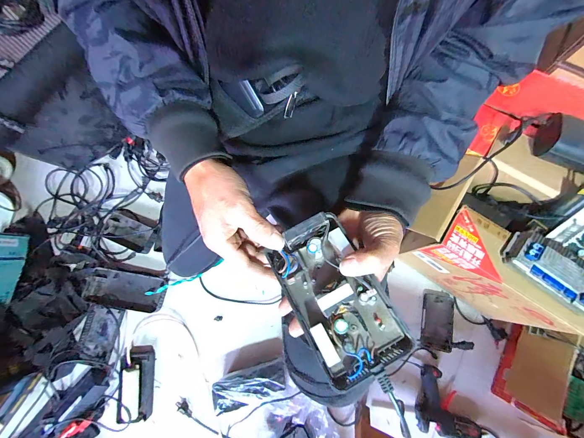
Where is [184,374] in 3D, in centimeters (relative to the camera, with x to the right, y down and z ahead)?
(-29.9, 43.0, 73.5)

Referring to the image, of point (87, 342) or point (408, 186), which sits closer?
point (408, 186)

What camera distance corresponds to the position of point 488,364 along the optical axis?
750 mm

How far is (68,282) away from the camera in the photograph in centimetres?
74.9

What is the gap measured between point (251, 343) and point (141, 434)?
0.354 metres

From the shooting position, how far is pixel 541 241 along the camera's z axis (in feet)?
1.732

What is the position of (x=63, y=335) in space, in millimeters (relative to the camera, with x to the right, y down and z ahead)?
(-620, 318, 719)

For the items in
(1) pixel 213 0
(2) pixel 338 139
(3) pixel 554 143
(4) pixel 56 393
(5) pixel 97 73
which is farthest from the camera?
(4) pixel 56 393

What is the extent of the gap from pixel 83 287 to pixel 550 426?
1.214 meters

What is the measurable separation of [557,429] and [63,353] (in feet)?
3.888

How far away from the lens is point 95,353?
0.727m

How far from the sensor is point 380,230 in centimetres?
27.5

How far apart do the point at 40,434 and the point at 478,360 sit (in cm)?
116.9

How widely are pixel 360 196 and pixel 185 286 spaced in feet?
2.168

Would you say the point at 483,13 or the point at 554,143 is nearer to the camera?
the point at 483,13

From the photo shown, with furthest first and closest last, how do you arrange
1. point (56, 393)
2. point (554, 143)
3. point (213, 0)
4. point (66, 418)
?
1. point (56, 393)
2. point (66, 418)
3. point (554, 143)
4. point (213, 0)

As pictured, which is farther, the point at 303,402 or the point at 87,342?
the point at 87,342

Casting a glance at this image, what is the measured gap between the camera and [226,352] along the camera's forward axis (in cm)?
75.2

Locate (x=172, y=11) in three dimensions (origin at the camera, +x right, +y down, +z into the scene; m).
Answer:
(-0.106, -0.185, 0.235)

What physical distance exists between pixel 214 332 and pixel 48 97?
72.7 centimetres

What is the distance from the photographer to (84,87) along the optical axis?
704mm

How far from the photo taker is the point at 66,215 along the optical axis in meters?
0.825

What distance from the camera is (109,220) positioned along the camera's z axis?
2.671ft
